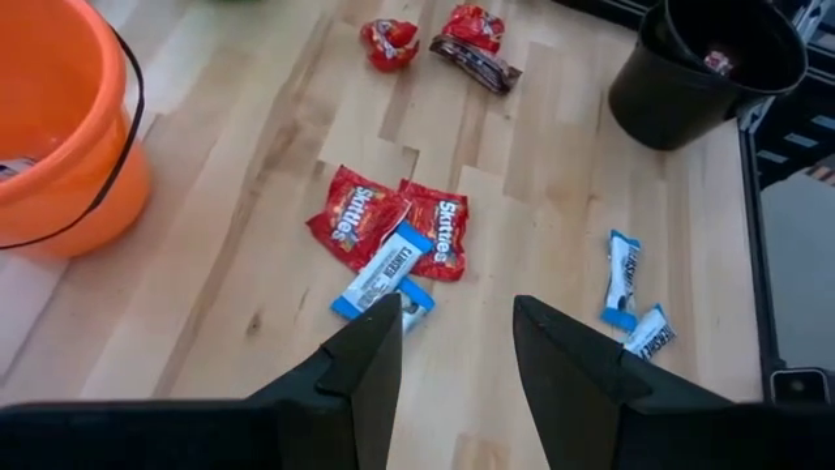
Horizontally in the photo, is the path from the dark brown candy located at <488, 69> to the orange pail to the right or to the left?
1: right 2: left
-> 2
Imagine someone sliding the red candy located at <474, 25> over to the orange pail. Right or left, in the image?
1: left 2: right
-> 1
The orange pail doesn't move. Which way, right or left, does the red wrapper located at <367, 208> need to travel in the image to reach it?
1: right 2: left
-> 2
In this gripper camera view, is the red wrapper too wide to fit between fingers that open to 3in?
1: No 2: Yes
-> 1
